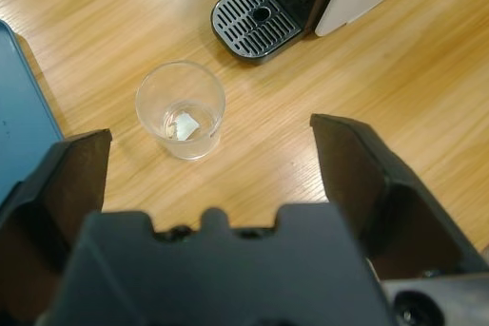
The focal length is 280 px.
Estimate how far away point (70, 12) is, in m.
0.34
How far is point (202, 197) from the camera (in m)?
0.29
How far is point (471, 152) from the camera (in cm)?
28.8
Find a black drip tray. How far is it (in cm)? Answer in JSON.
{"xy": [251, 23], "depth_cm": 30.3}
